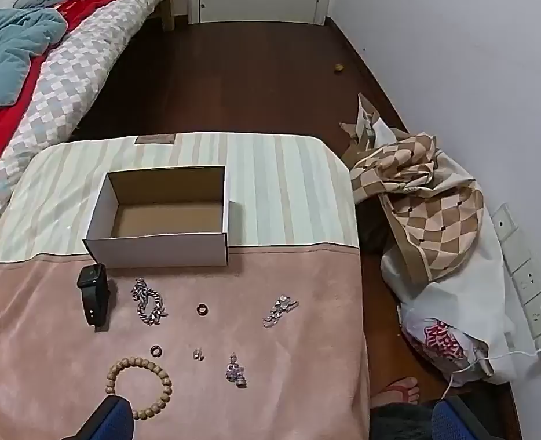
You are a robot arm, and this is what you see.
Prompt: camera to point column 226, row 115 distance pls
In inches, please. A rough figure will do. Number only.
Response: 58

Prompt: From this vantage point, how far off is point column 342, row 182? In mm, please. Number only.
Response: 579

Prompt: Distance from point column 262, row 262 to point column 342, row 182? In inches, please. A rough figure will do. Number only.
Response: 8

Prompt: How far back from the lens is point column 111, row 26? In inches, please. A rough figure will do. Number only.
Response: 41

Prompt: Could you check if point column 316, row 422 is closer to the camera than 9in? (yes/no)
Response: no

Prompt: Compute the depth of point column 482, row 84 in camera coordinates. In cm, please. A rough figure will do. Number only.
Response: 87

